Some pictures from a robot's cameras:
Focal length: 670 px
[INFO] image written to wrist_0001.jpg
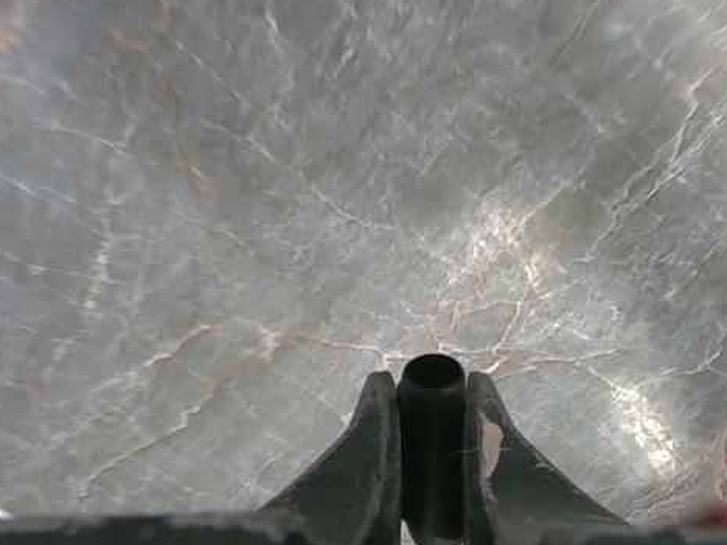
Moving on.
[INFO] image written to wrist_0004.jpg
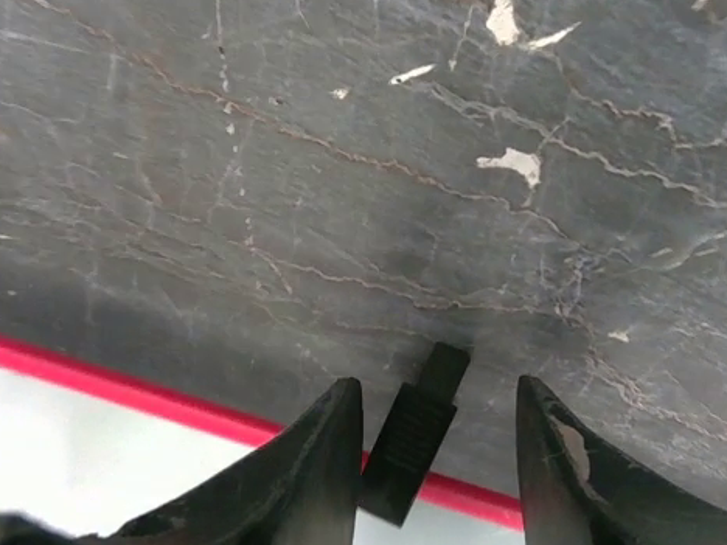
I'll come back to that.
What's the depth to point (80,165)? 0.149m
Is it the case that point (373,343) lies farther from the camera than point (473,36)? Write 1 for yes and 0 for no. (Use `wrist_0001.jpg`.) 1
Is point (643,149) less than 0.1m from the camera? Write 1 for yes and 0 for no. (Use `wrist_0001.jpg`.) 0
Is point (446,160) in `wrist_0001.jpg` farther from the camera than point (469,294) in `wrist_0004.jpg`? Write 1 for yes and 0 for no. 1
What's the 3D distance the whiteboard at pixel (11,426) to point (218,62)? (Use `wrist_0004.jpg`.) 0.106m
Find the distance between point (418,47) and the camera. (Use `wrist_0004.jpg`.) 0.101m
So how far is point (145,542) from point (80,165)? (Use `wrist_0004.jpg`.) 0.102m
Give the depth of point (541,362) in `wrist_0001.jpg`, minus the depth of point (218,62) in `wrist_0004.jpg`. 0.095m
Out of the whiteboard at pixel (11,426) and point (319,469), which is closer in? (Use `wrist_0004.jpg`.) point (319,469)
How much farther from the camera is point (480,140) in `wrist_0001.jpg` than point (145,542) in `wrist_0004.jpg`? 0.113m
